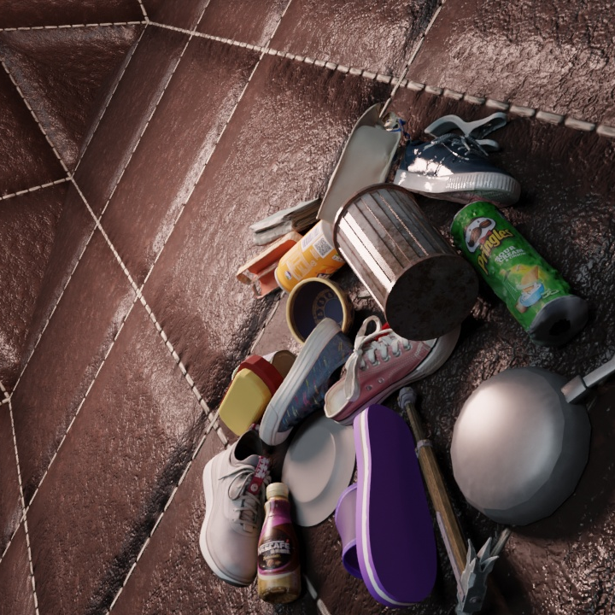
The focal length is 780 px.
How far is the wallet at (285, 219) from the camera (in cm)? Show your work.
Opposite edges: (249, 229), (320, 203)
Real size across the line of sight: about 13.8 cm
Size in the image = sqrt((320 - 249)^2 + (229 - 203)^2) = 76 px
Distance from the camera = focal length * real size / size in the image = 780 * 13.8 / 76 = 141.6 cm
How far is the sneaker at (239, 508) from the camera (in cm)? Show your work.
Opposite edges: (247, 430), (240, 586)
Real size across the line of sight: about 23.7 cm
Size in the image = sqrt((247 - 240)^2 + (586 - 430)^2) = 156 px
Distance from the camera = focal length * real size / size in the image = 780 * 23.7 / 156 = 118.5 cm
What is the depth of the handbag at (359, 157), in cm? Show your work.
Opposite edges: (381, 103), (328, 223)
Real size across the line of sight: about 20.5 cm
Size in the image = sqrt((381 - 328)^2 + (223 - 103)^2) = 131 px
Distance from the camera = focal length * real size / size in the image = 780 * 20.5 / 131 = 122.1 cm
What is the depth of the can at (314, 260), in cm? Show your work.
Opposite edges: (277, 282), (331, 231)
Real size across the line of sight: about 12.4 cm
Size in the image = sqrt((331 - 277)^2 + (282 - 231)^2) = 74 px
Distance from the camera = focal length * real size / size in the image = 780 * 12.4 / 74 = 130.7 cm
